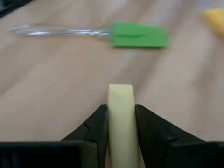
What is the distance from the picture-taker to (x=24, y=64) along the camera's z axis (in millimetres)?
137

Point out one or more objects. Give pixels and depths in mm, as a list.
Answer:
- pale knife handle (121, 112): 102 mm
- green spatula (138, 35): 162 mm

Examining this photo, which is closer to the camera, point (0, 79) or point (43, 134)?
point (43, 134)

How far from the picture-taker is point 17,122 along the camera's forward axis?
107 millimetres

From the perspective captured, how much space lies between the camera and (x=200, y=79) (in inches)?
5.48

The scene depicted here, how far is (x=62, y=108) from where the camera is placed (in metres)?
0.115

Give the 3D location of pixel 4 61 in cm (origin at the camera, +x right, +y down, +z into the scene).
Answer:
(-10.1, -2.1, 13.7)

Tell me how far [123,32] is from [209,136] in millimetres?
121

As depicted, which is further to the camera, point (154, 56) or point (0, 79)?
point (154, 56)

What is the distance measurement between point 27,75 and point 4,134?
51 millimetres

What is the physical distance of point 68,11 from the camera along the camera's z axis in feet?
0.621

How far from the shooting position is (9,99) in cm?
11.7

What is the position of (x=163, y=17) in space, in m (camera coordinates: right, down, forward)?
(0.065, -0.083, 0.192)

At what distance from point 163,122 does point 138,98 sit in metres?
0.049

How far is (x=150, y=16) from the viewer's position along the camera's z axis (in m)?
0.193

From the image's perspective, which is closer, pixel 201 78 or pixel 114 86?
pixel 114 86

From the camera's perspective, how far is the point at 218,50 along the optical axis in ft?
0.536

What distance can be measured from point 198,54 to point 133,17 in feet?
0.282
